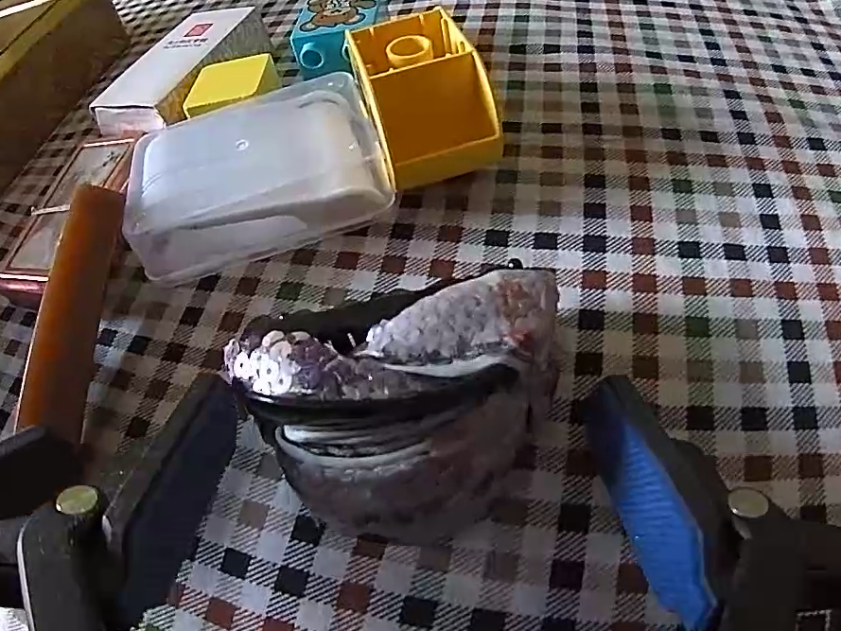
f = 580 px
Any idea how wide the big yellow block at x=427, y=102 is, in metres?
0.033m.

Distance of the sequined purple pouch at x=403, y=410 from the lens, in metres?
0.095m.

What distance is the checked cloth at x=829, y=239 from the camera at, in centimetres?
13.7cm.

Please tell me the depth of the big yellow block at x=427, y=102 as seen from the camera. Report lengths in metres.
0.152m.

